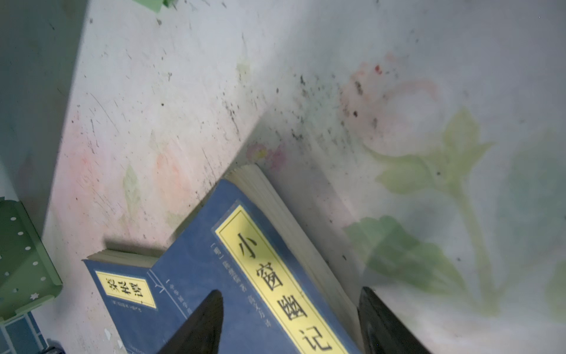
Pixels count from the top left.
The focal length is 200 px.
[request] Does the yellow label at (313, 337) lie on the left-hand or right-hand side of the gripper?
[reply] Right
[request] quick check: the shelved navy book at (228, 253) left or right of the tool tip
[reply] Left
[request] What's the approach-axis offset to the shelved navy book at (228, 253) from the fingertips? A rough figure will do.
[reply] 0.03 meters
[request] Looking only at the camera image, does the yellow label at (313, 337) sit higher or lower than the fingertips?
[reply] Lower
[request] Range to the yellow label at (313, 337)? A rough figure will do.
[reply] 0.10 meters
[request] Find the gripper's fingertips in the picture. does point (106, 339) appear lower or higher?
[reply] Lower
